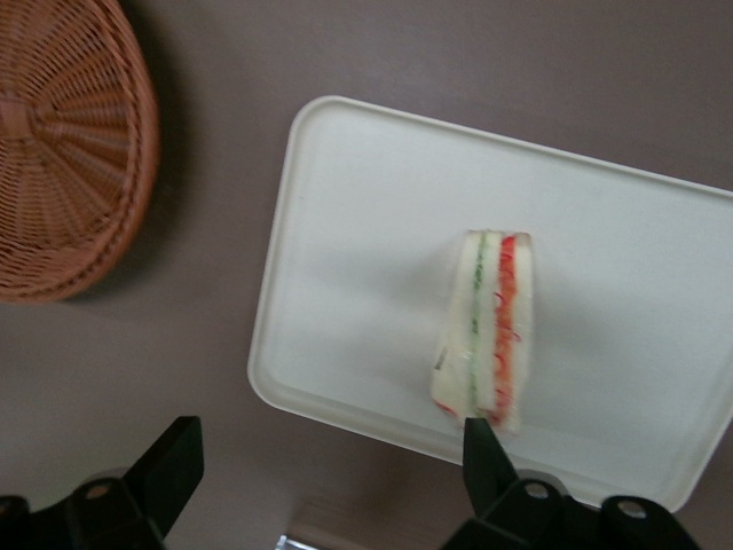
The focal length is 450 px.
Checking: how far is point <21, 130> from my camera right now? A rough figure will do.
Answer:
369 mm.
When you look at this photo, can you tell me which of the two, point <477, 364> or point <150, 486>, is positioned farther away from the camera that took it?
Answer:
Point <477, 364>.
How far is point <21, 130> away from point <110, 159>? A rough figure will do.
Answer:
84 mm.
